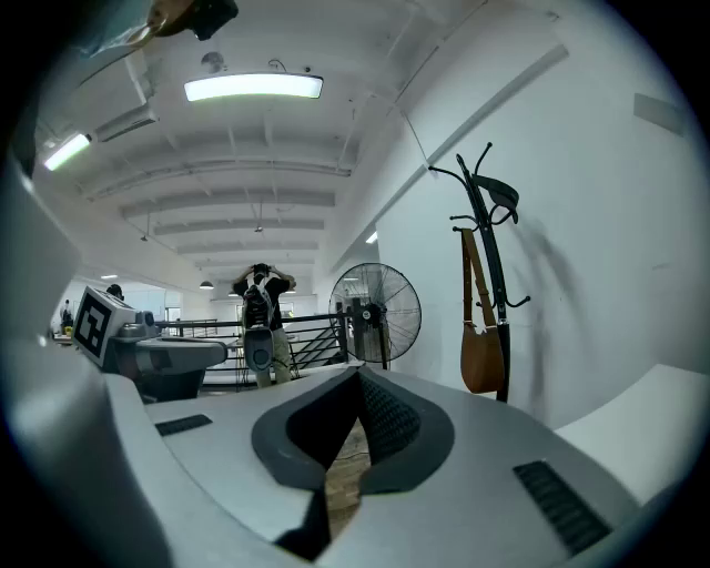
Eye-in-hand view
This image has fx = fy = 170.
What distance is the spot at pixel 428,194 from the camera at?
1.18 meters
Range to the spot at pixel 220,192?
2.57 meters
How far away from the viewer does the spot at pixel 211,231 sit?
3.34 meters
When you look at this picture and think about how far things are from the camera, which would you say is nearer, the spot at pixel 264,200 or the spot at pixel 223,182?
The spot at pixel 223,182
Give me the range from the camera to the spot at pixel 214,178.
2.18 meters
What's the depth to the spot at pixel 412,352?
1.44 meters
Judging from the image, how far is the spot at pixel 223,182 from the spot at pixel 211,231?
1.64 meters
